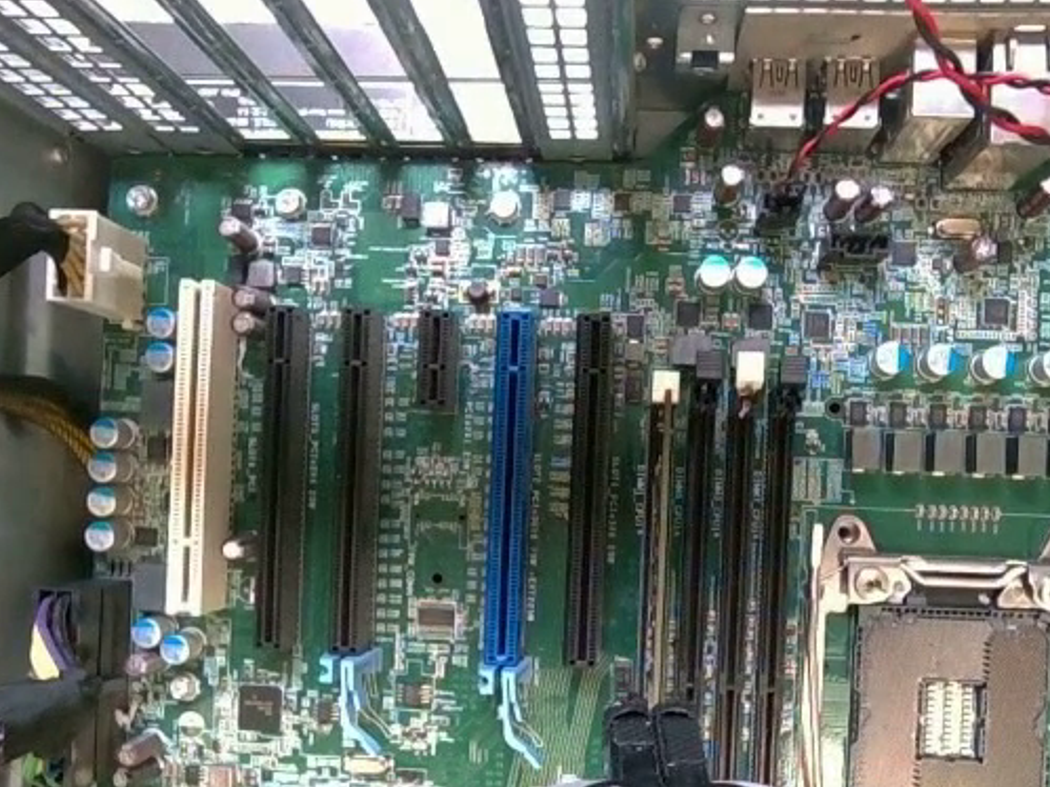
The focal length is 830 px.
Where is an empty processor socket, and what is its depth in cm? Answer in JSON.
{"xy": [954, 710], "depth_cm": 21.1}
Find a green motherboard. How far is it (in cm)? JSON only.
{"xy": [438, 554], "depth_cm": 22.1}
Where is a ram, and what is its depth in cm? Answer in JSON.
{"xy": [659, 531], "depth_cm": 21.4}
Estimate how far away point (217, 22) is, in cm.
16.2
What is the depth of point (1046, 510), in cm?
21.2
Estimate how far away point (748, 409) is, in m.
0.207
